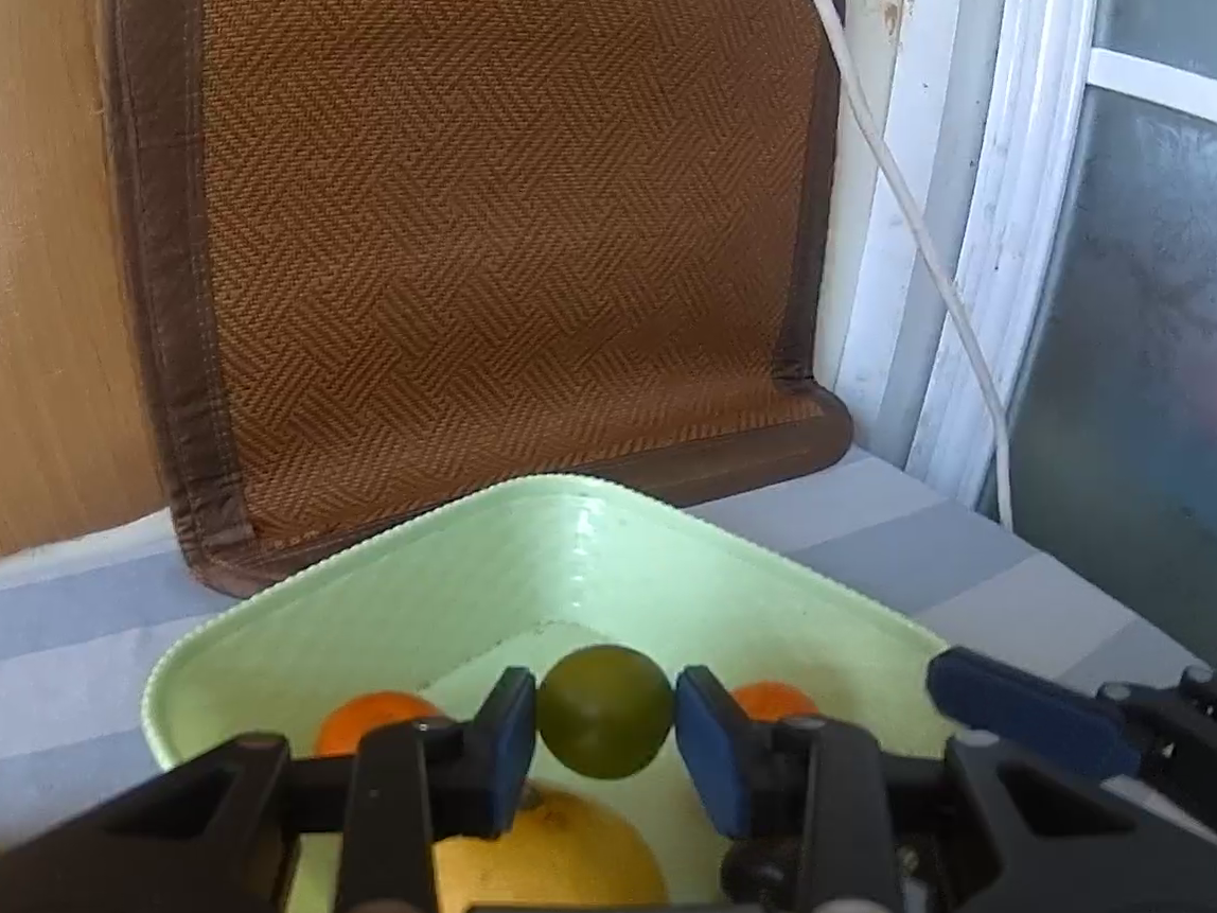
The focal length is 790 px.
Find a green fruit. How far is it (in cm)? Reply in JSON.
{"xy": [606, 703], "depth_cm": 14.0}
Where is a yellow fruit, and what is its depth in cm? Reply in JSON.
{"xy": [571, 852], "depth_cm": 13.7}
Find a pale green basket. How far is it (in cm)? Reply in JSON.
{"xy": [530, 569], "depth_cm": 27.4}
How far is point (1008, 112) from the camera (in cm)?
39.5
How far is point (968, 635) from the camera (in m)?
0.294
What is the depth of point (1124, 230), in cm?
35.9
